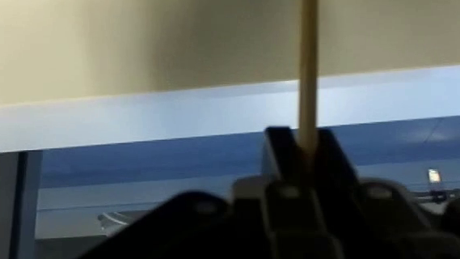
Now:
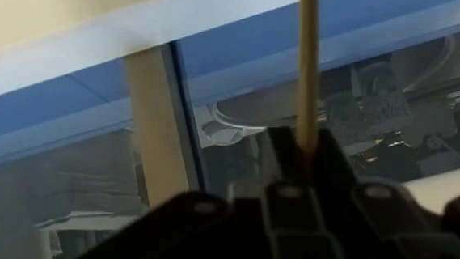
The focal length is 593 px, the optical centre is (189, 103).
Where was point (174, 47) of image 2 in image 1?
[23, 155]
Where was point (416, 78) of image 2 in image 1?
hidden
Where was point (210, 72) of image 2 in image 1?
[69, 186]
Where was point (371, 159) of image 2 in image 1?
out of view
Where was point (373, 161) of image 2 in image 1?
out of view
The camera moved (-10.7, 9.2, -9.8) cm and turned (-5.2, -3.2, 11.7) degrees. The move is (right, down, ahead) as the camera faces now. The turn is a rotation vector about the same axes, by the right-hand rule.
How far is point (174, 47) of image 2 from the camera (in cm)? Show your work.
Same point in image 1: (23, 155)
Lens distortion: small
Corrected for the turn = (23, 155) rotated by (5.2, 3.2, -11.7) degrees = (67, 130)
Parallax in x = 67 - 174 = -107 px
Pixels from centre = 67 - 189 = -122 px
Depth = (focal length × move right - pixels from centre × move ahead) / parallax = (593 × (-10.7) - (-122) × (-9.8)) / (-107) = (-6345.1 - 1195.6) / (-107) = -7540.7 / (-107) = 70.5 cm
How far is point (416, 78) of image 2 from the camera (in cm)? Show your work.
Same point in image 1: hidden, so can't triangulate
Estimated depth ≈ 119.3 cm
